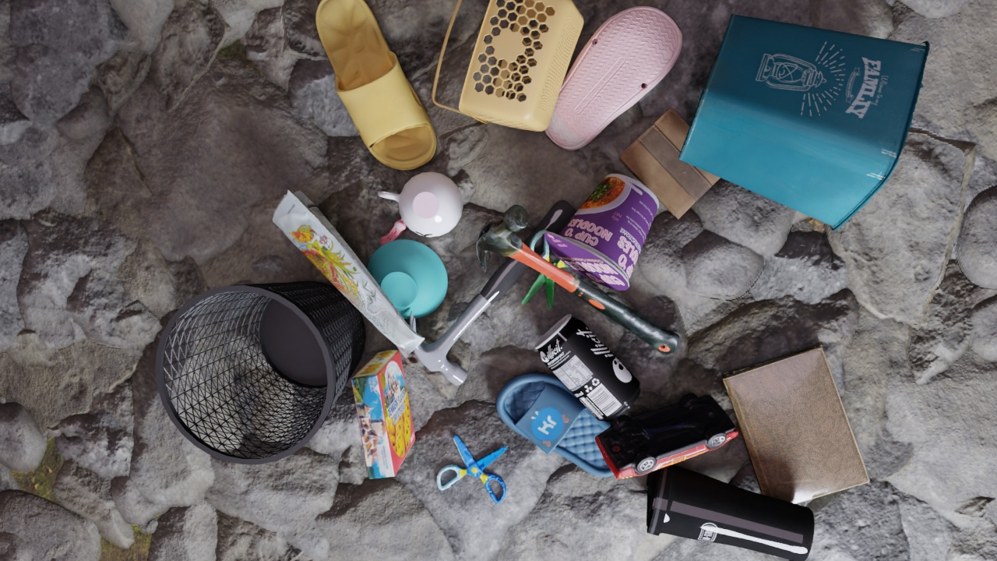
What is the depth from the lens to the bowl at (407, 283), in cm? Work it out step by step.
Edge pixels: (387, 243), (436, 309)
True size parallel to the image plane ≈ 11.8 cm
Apparent size = √((436 - 387)² + (309 - 243)²) = 82 px
Focal length ≈ 710 px
Depth = focal length × true size / apparent size = 710 × 11.8 / 82 = 102.2 cm
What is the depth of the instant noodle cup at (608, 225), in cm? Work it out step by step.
Edge pixels: (626, 175), (584, 275)
True size parallel to the image plane ≈ 14.5 cm
Apparent size = √((626 - 584)² + (275 - 175)²) = 108 px
Depth = focal length × true size / apparent size = 710 × 14.5 / 108 = 95.3 cm
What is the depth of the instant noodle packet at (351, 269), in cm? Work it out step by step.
Edge pixels: (281, 199), (416, 348)
True size parallel to the image plane ≈ 28.0 cm
Apparent size = √((416 - 281)² + (348 - 199)²) = 201 px
Depth = focal length × true size / apparent size = 710 × 28.0 / 201 = 98.9 cm
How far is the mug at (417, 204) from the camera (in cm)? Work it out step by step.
Edge pixels: (377, 195), (461, 195)
True size parallel to the image plane ≈ 11.7 cm
Apparent size = 461 - 377 = 84 px
Depth = focal length × true size / apparent size = 710 × 11.7 / 84 = 98.9 cm
